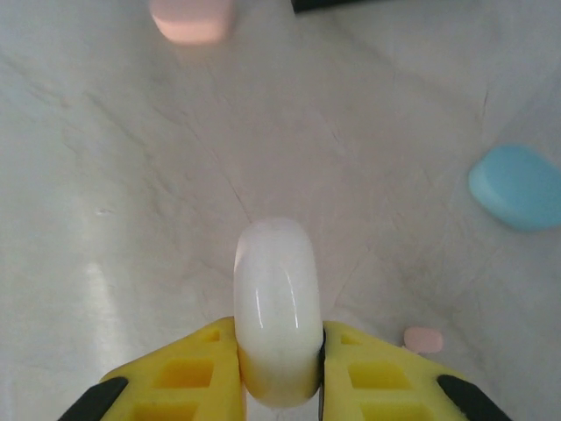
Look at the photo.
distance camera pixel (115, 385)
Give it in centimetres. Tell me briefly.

About 6.1 cm.

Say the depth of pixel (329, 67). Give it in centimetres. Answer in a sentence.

It's about 25.8 cm away.

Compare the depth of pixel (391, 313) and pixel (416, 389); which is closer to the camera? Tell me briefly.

Pixel (416, 389), by the look of it.

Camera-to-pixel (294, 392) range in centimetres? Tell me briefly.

About 7.5 cm from the camera.

